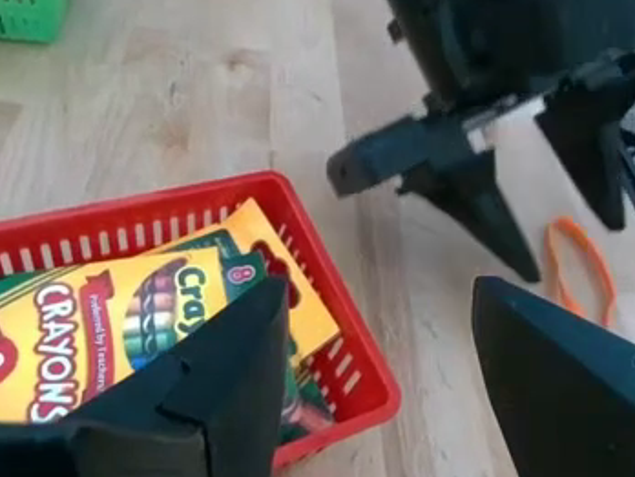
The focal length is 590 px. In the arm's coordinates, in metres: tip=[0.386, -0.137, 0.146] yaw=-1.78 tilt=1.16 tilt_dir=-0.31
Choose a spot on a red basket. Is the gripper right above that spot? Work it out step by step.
Red basket: at (115, 229)
Going straight down, the gripper lands: below the picture
Offset right in the picture ~ -0.074 m
Offset up in the picture ~ 0.090 m
Picture right, in the arm's axes = (cos(yaw), sin(yaw)) = (cos(-1.78), sin(-1.78)) = (-0.208, -0.978)
Picture up, in the arm's axes = (-sin(yaw), cos(yaw)) = (0.978, -0.208)
Move = offset right * picture right + offset up * picture up = -0.074 * (-0.208, -0.978) + 0.090 * (0.978, -0.208) = (0.103, 0.054) m
Target = tip + move = (0.386, -0.137) + (0.103, 0.054) = (0.489, -0.083) m
Distance to move = sqrt(0.103**2 + 0.054**2) = 0.116 m
Lined up (within 0.02 m)? 0.116 >= 0.02, so no
